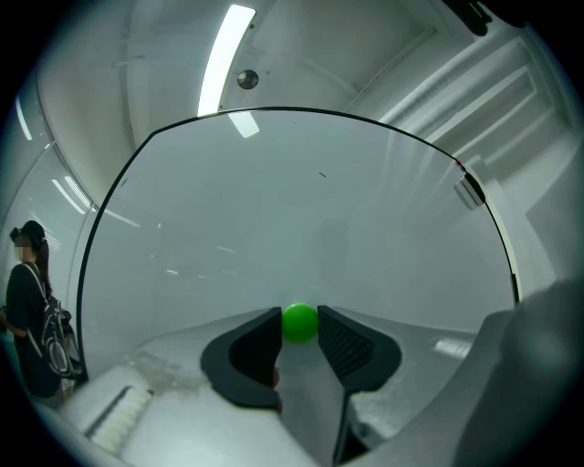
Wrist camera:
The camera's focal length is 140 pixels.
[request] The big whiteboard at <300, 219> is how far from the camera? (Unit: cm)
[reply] Its depth is about 14.5 centimetres.
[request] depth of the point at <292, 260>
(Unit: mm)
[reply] Around 127 millimetres.
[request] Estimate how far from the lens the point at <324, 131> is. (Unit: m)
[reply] The point at <324, 131> sits about 0.235 metres away.
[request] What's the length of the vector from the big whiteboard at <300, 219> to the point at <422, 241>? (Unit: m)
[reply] About 0.171 metres.
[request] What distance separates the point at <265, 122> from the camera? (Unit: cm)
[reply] Somewhere near 23.6 centimetres.
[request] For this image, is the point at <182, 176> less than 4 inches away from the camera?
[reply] no
